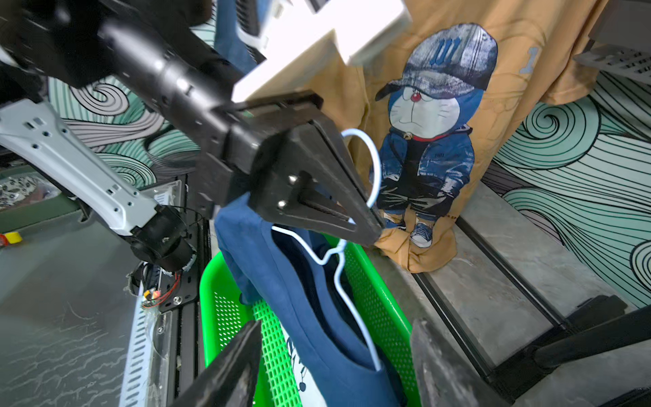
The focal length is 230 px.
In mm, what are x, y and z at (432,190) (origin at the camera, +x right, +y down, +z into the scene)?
(200, -19, 451)

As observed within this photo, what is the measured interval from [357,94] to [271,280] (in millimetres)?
207

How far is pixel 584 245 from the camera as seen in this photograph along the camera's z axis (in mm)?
470

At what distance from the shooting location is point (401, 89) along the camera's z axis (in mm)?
323

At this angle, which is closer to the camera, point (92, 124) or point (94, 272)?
point (94, 272)

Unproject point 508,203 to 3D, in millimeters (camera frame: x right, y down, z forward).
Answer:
(442, 6, 571)

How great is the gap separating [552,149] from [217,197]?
2.103 feet

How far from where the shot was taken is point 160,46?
13.5 centimetres

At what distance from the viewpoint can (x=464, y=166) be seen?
1.330 ft

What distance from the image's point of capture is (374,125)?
1.167 ft

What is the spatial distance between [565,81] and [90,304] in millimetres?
921

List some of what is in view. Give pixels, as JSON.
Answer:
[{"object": "white wire hanger", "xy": [353, 310]}]

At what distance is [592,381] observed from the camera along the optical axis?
0.341 meters

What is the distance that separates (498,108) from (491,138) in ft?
0.152

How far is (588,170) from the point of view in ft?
1.422

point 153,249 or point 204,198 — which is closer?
point 204,198

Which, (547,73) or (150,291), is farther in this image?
(150,291)

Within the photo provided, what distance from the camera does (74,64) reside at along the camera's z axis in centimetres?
13.8
